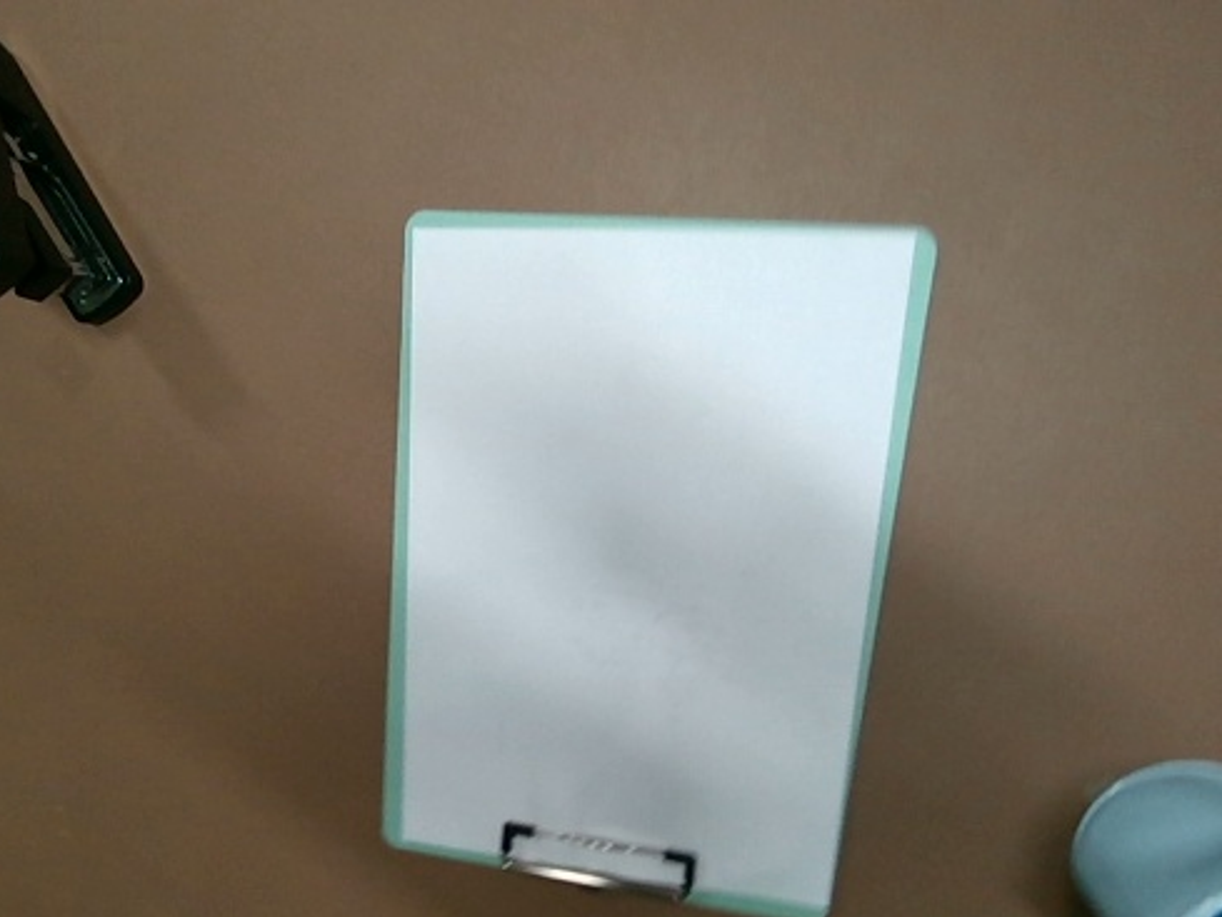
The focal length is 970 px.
If this photo were printed on thin paper and viewed from the back against a light, which side would the light-blue cup be on, left or right?
Left

Suppose a fan blew on the light-blue cup from the side that faces away from the centre of the picture. Which way would it get pushed, left or right?
Left

